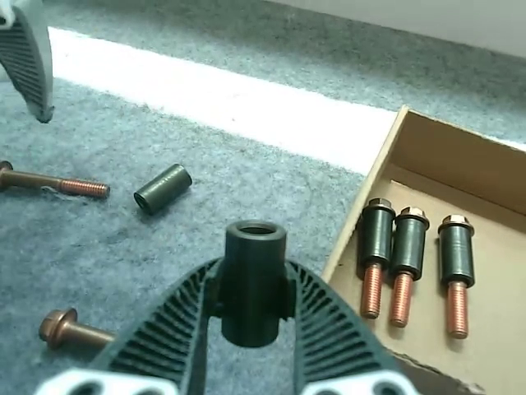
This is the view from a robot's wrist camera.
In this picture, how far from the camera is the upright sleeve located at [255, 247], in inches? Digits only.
4.4
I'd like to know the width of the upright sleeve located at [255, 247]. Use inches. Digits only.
0.9
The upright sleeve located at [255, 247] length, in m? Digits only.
0.040
